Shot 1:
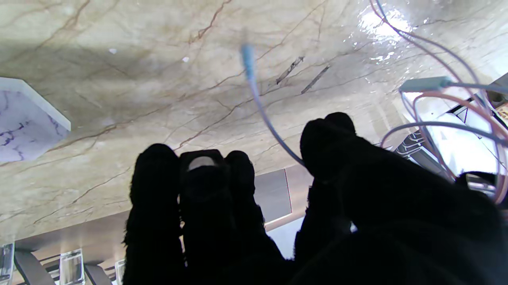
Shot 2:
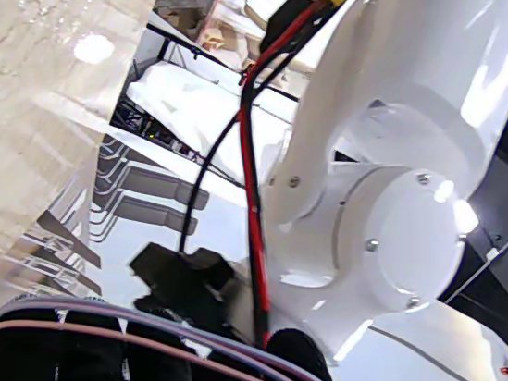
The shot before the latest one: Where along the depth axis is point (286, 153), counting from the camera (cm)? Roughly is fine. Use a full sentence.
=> The photo places point (286, 153) at a depth of 48 centimeters.
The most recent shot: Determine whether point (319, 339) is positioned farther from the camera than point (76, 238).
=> No.
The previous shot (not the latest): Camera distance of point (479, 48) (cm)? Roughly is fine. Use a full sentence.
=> From where the picture was taken, point (479, 48) is about 39 centimeters away.
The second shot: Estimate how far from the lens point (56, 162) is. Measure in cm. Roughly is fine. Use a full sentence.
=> From the lens, point (56, 162) is about 77 centimeters away.
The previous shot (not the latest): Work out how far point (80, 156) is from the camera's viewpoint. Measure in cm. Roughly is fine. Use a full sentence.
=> The camera sees point (80, 156) at a depth of 23 centimeters.
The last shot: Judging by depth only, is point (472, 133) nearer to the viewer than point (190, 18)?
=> Yes.
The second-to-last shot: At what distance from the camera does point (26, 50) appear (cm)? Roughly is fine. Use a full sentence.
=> Seen from the camera, point (26, 50) lies at a depth of 13 centimeters.
